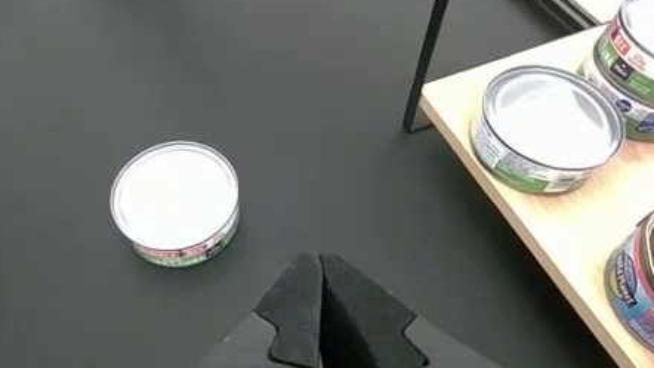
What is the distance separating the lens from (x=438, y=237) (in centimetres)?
35.6

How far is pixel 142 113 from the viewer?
392 millimetres

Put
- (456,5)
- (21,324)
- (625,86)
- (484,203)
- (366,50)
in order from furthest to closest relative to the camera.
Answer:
(456,5) → (366,50) → (484,203) → (625,86) → (21,324)

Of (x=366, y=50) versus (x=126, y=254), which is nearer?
(x=126, y=254)

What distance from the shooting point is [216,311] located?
30.9 cm

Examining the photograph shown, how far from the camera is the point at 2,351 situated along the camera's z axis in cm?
27.9

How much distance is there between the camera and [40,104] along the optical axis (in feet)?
1.27

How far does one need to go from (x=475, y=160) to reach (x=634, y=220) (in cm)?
10.1

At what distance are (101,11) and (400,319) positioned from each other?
1.605 ft

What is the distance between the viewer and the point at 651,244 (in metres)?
0.27

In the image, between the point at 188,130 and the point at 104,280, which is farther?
the point at 188,130

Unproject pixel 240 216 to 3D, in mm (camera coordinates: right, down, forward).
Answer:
(-64, 24, 348)

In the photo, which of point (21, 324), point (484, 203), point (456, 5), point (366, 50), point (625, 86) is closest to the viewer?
point (21, 324)

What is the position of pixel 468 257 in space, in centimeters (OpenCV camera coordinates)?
(9.8, 5.2, 34.9)

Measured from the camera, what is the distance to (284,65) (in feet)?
1.43

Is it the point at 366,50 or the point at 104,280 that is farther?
the point at 366,50

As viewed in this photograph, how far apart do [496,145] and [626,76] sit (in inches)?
3.92

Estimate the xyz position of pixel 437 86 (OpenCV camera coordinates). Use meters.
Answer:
(0.082, -0.074, 0.375)

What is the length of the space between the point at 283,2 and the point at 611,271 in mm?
368

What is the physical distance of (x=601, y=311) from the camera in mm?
286

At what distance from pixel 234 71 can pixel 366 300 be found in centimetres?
37.8

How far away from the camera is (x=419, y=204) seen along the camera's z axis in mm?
369

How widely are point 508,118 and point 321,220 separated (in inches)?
5.56
